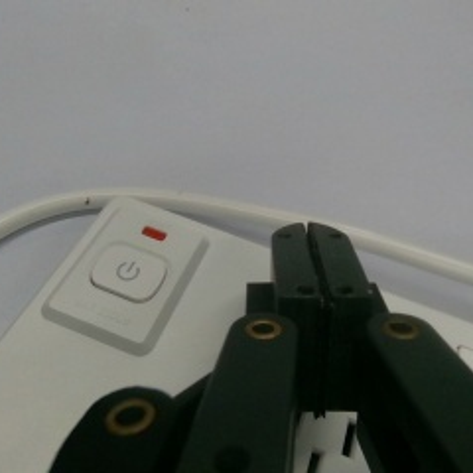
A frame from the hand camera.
With sorted(objs, key=lambda o: -o.x), would the power button at <131, 270> appear after or before a detection at the image's centre column? Answer in JSON.

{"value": "after"}

Suppose two grippers wait at opposite side edges of the image. Which one, right or left, has the shorter reach to the power strip? Answer in JSON.

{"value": "left"}

